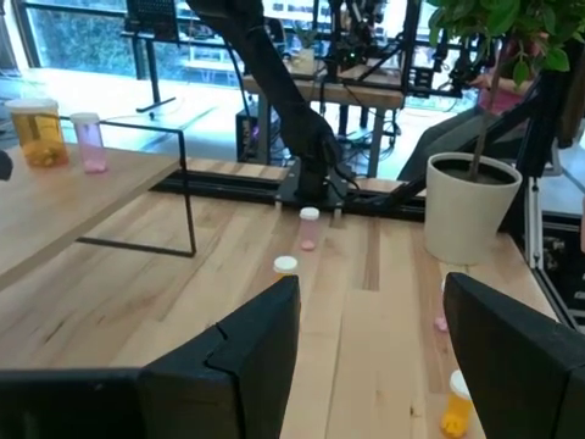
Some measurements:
What left-right shift would put the TCP in line with the small orange bottle located at x=457, y=407?
[A] left 9.4 centimeters [B] right 9.4 centimeters
-> [B] right 9.4 centimeters
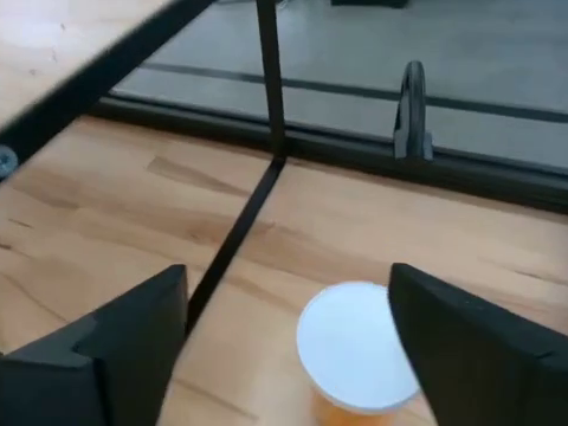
What left-right shift would put the TCP in line with the white cap located at x=353, y=359?
[A] right 2.1 centimeters [B] left 2.1 centimeters
-> [A] right 2.1 centimeters
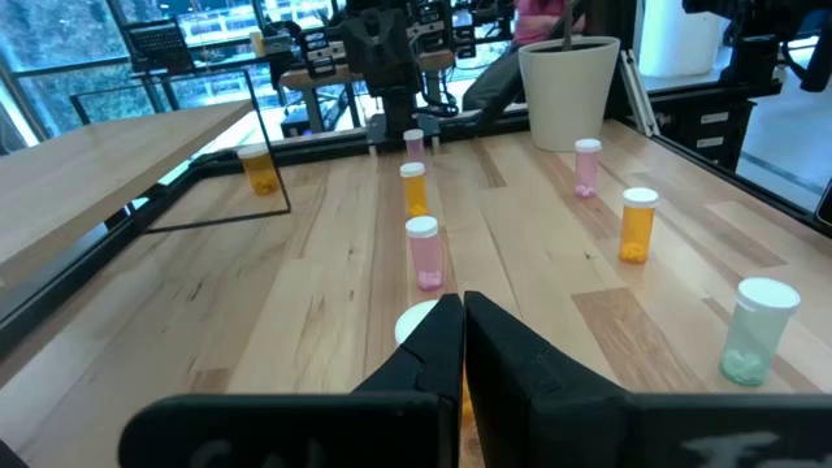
What left-right shift would put the TCP in line with the white cap located at x=767, y=294?
[A] right 17.6 centimeters [B] left 17.6 centimeters
-> [A] right 17.6 centimeters
